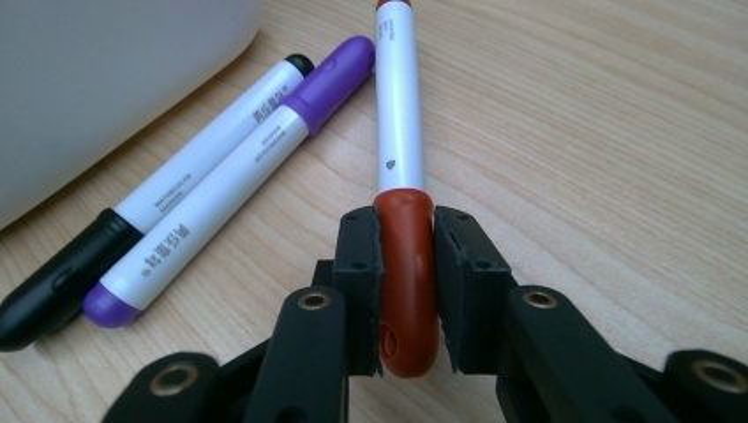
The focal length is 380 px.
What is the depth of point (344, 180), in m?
0.140
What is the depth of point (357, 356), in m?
0.074
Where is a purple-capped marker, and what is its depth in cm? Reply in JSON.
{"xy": [133, 282], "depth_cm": 11.3}
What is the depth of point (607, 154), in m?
0.141
